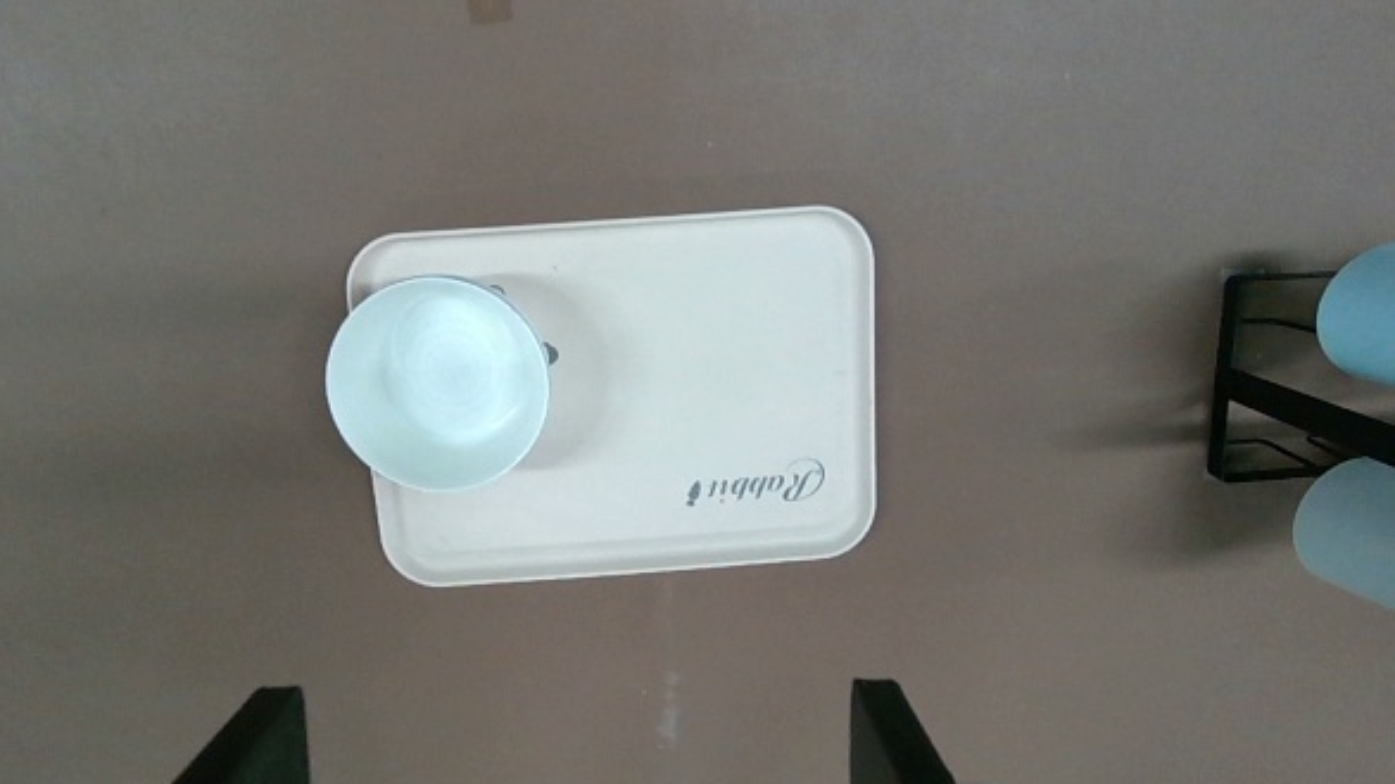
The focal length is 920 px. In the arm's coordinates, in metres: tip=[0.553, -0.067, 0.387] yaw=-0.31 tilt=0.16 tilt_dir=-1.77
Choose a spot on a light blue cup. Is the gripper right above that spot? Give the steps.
Light blue cup: pixel (436, 359)
Spot straight below the gripper: (611, 296)
Offset right in the picture ≈ -0.102 m
Offset up in the picture ≈ -0.030 m
Picture right, in the arm's axes = (cos(yaw), sin(yaw)) = (cos(-0.31), sin(-0.31)) = (0.952, -0.305)
Picture up, in the arm's axes = (-sin(yaw), cos(yaw)) = (0.305, 0.952)
Move = offset right × picture right + offset up × picture up = -0.102 × (0.952, -0.305) + (-0.030) × (0.305, 0.952) = (-0.106, 0.003) m
Goal = tip + move = (0.553, -0.067) + (-0.106, 0.003) = (0.447, -0.064) m
Length of the move = √((-0.106)² + 0.003²) = 0.106 m
Lined up (within 0.02 m)? 0.106 ≥ 0.02, so no
